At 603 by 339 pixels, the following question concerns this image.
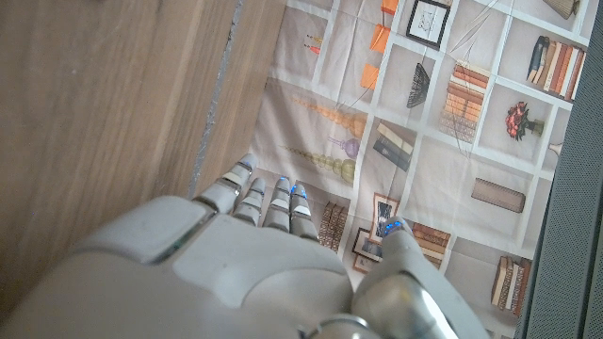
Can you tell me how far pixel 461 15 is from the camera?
0.55 meters

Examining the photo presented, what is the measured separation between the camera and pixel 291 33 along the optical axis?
1.707 ft

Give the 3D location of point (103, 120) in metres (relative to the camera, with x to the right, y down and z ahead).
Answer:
(-0.116, -0.030, 0.121)

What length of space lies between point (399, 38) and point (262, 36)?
0.36 m

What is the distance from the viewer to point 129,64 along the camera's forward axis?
0.423 ft

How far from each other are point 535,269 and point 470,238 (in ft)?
3.13

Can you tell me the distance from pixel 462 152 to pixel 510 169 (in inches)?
5.67

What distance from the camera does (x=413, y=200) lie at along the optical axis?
547 mm

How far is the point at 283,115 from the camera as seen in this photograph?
52.0 cm

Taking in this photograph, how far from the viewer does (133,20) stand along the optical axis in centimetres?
12.4

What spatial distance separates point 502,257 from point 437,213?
221 millimetres

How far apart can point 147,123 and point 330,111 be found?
16.81 inches

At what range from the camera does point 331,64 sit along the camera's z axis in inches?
20.76

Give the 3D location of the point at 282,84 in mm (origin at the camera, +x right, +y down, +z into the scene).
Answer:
(-56, -211, 518)

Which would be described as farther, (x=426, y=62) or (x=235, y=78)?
(x=426, y=62)

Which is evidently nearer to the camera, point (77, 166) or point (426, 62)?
point (77, 166)

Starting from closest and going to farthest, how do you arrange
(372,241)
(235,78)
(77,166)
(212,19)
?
(77,166) < (212,19) < (235,78) < (372,241)

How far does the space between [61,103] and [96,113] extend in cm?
1.7

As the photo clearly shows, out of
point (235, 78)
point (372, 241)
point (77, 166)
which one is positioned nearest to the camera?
point (77, 166)

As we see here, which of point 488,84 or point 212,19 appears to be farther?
point 488,84

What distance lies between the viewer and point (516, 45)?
56.0 centimetres

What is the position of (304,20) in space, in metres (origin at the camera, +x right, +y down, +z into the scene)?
(-0.001, -0.359, 0.523)

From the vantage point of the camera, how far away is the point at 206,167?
28.3 centimetres
